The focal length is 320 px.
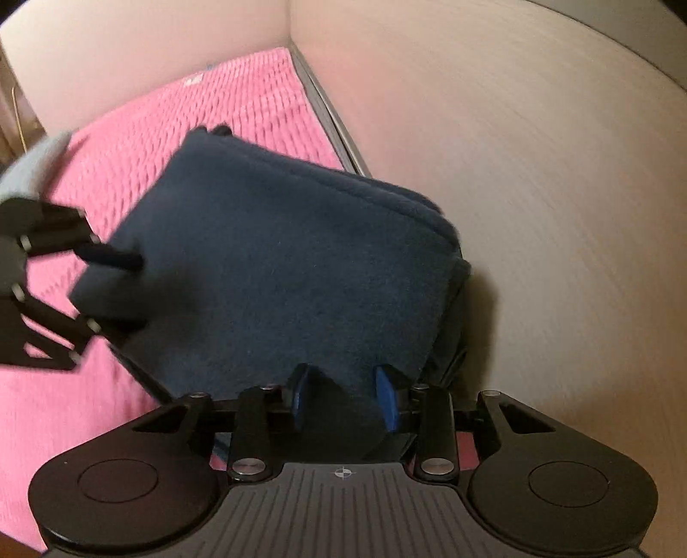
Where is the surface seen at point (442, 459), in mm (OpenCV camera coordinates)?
(22, 35, 60)

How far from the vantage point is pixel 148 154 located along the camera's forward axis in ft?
2.413

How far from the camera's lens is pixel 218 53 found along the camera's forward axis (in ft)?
3.529

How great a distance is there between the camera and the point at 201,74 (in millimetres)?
1044

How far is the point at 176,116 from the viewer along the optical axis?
0.836 metres

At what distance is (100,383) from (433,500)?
561 millimetres

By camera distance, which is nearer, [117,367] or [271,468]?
[271,468]

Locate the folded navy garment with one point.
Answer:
(279, 257)

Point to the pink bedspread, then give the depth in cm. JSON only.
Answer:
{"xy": [129, 141], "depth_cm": 81.7}

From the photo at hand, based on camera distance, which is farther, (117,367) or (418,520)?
(117,367)

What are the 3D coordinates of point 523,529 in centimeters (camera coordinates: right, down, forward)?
(3.1, 3.9, 3.6)

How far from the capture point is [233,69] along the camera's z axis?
3.278 feet

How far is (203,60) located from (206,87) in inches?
13.95

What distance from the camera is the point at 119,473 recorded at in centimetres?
4.6

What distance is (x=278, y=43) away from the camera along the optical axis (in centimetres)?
112.6

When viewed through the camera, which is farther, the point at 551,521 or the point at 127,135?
the point at 127,135

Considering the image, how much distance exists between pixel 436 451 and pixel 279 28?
160.4cm

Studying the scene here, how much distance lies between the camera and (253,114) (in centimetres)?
74.6

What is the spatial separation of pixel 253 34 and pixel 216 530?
5.268 feet
